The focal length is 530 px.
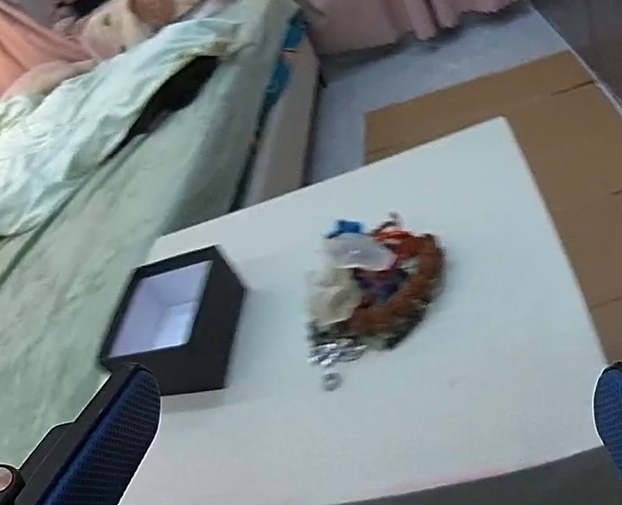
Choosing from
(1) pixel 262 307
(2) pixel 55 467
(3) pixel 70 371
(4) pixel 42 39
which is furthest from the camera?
(4) pixel 42 39

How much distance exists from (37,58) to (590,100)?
2054mm

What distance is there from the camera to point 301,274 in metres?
0.480

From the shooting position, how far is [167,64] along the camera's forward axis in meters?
1.018

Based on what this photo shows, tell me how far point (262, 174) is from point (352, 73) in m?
1.006

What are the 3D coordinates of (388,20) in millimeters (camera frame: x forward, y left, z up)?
(1753, -266, 831)

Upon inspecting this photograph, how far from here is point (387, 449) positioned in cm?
31.2

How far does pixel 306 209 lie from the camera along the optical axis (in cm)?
55.2

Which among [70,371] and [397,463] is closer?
[397,463]

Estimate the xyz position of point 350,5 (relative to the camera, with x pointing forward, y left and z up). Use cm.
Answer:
(170.3, -12.2, 85.9)

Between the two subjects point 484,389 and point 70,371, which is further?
point 70,371

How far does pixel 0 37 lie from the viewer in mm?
1855

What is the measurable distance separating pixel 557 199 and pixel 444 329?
756mm

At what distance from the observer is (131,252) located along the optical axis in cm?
66.9

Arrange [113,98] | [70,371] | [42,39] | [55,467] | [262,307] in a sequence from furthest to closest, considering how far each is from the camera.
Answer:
[42,39] > [113,98] > [70,371] > [262,307] > [55,467]

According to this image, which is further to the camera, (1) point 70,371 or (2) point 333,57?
(2) point 333,57

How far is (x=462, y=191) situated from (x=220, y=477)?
311 millimetres

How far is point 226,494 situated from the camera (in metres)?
0.338

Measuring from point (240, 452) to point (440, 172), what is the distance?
308 millimetres

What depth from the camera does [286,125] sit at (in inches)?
50.71

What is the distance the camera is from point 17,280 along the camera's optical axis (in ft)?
2.582

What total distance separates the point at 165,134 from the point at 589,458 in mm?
891

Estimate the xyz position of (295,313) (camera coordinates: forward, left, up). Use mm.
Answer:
(446, 13, -51)
